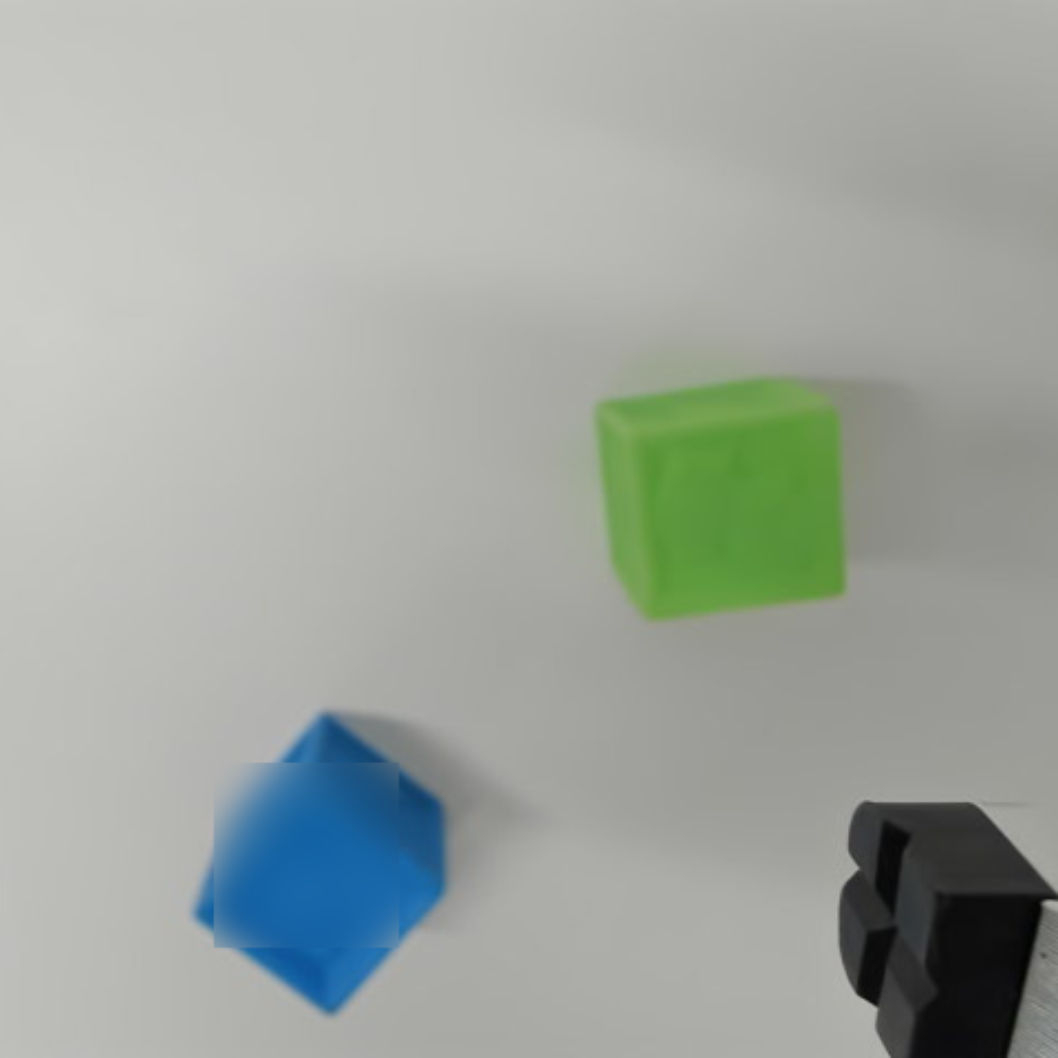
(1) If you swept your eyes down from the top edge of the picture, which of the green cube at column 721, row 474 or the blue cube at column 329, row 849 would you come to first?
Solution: The green cube
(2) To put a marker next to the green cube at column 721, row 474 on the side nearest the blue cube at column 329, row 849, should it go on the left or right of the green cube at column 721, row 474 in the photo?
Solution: Left
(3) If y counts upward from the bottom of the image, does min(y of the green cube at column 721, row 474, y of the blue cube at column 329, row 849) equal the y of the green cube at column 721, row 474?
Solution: No
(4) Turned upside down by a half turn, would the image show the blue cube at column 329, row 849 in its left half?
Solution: No
